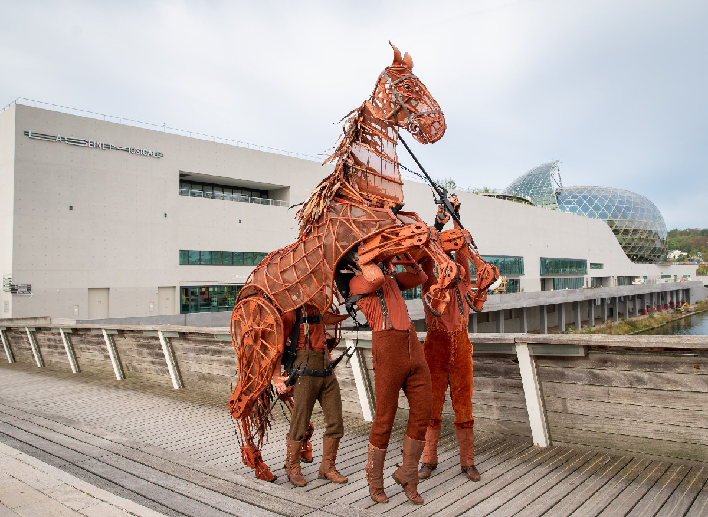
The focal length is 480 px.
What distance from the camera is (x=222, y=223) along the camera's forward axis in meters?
23.7

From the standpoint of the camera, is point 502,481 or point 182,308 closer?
point 502,481

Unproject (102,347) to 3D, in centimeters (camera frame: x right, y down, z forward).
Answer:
(-464, 164, 895)

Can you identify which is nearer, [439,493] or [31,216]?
[439,493]

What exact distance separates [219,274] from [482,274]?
21545mm

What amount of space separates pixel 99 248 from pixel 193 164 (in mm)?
5841

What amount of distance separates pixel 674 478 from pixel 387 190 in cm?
272

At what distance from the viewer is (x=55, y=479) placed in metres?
2.67

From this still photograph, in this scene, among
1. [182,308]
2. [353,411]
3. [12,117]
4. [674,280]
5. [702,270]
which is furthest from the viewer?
[702,270]

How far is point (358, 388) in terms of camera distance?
508 cm

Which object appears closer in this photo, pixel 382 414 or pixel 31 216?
pixel 382 414

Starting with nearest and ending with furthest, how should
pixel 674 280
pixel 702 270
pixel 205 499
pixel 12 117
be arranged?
pixel 205 499 → pixel 12 117 → pixel 674 280 → pixel 702 270

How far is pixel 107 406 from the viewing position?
640cm

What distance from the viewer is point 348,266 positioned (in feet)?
10.9

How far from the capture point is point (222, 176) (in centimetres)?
2405

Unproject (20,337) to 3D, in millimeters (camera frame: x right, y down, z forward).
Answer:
(-7724, 1834, 11242)

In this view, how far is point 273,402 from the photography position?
13.3 ft

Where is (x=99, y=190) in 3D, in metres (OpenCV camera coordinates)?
(-10.79, -2.90, 20.55)

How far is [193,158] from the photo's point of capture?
76.6ft

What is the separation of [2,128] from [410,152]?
859 inches

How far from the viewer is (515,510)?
9.57 feet

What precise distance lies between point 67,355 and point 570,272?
42477 millimetres

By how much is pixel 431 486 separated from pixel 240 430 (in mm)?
1444
